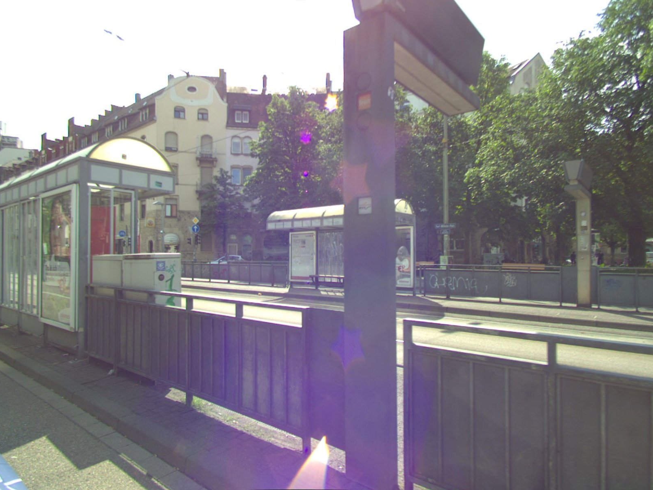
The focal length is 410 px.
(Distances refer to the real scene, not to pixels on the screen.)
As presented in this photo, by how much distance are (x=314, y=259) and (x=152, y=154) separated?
9.44 metres

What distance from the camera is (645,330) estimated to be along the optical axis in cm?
777

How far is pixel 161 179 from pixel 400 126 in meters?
4.67

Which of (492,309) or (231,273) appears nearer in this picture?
(492,309)

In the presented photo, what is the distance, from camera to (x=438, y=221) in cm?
2099

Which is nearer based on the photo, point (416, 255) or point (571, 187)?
point (416, 255)

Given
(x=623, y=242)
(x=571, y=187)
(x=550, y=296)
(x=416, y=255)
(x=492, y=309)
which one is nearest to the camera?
(x=492, y=309)

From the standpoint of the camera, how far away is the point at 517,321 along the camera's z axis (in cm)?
896

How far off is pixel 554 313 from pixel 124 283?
8.53m

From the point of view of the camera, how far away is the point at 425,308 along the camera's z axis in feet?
34.3

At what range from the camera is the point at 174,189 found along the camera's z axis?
241 inches

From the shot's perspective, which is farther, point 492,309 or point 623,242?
point 623,242

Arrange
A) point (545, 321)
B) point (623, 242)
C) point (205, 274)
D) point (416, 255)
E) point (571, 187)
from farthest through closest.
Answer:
point (623, 242)
point (205, 274)
point (571, 187)
point (416, 255)
point (545, 321)

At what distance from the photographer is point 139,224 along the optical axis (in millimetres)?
5803

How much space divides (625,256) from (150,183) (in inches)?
2737

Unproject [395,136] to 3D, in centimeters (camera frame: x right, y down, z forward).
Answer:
(38, -58, 228)

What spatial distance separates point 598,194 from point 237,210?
30392 millimetres

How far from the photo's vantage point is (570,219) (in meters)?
19.5

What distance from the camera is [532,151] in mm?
18872

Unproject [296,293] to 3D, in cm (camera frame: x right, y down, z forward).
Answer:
(-100, 156, 1341)

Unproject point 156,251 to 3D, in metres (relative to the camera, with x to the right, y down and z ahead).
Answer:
(-1.90, 0.07, 4.42)

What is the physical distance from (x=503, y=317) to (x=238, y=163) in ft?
128

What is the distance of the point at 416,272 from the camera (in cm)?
1266
